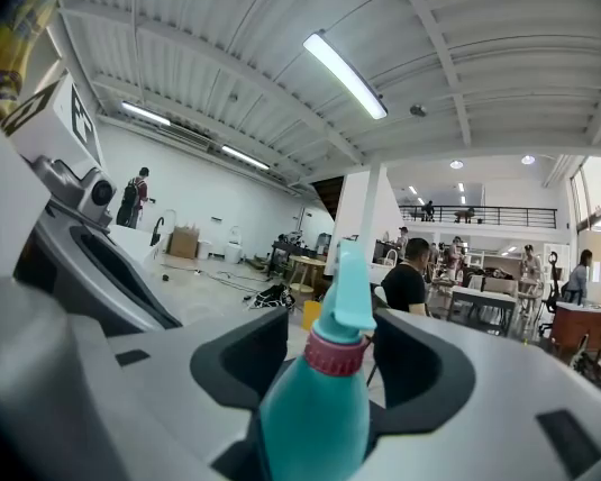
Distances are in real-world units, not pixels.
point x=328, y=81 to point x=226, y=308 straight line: 3.051 m
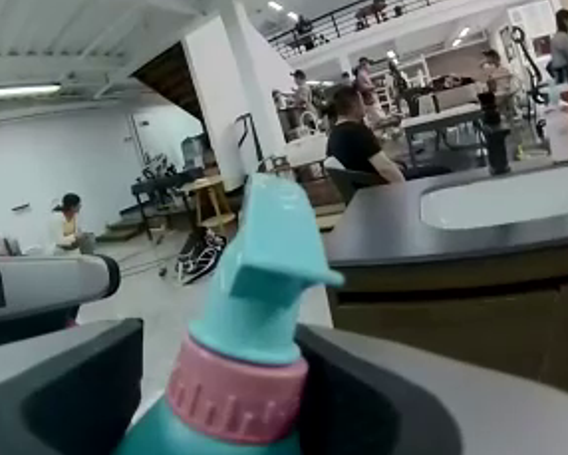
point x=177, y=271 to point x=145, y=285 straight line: 0.331 m
